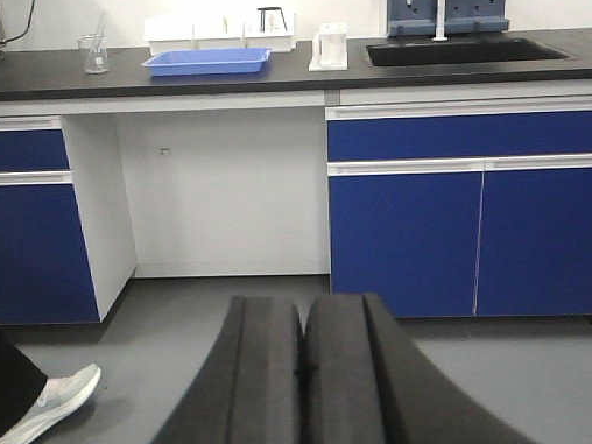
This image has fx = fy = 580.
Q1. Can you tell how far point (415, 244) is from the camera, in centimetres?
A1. 153.7 cm

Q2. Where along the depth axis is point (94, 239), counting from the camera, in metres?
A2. 1.676 m

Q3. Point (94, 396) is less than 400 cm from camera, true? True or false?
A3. true

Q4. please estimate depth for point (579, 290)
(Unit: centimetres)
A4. 156.0 cm

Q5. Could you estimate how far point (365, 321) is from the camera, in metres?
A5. 0.102 m

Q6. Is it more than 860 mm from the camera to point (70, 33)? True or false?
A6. true

